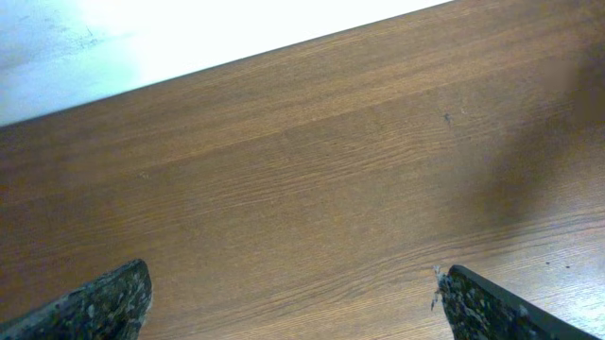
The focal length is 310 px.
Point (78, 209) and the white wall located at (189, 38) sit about 13 in from each other.
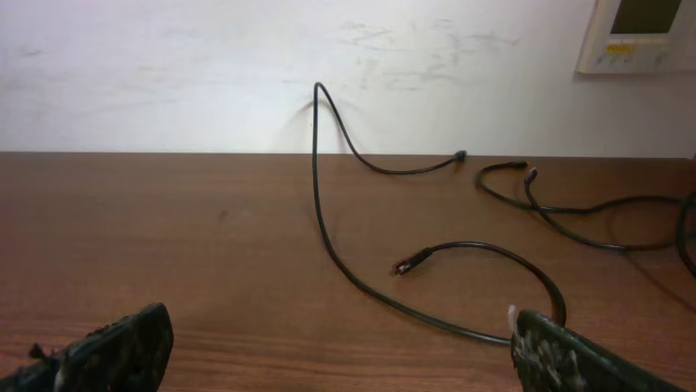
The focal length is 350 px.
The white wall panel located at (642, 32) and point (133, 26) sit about 30 in from each other.
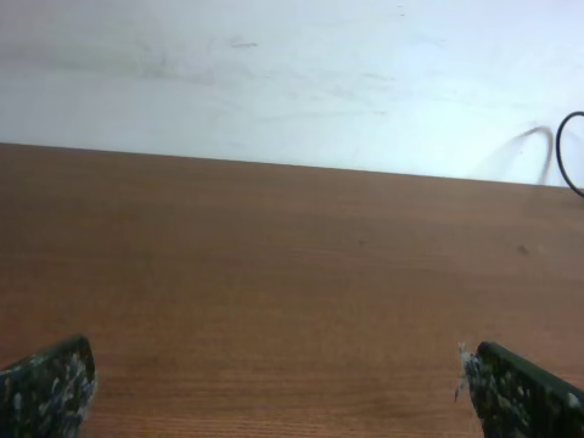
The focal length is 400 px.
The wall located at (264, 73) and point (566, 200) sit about 20 in from each other.
